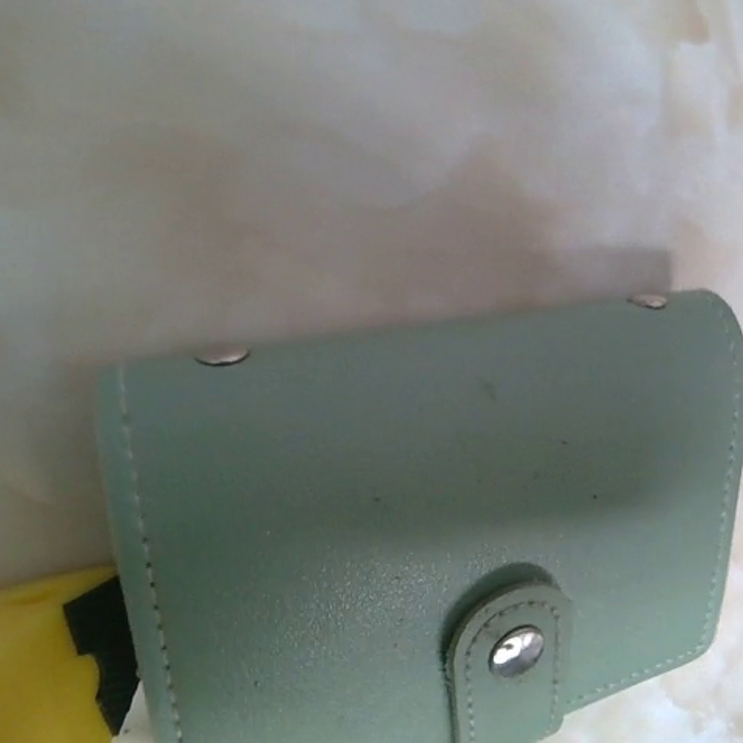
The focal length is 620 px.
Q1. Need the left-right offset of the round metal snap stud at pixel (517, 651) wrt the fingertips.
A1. Right 1.1 cm

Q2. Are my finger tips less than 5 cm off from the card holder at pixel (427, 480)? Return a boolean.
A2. True

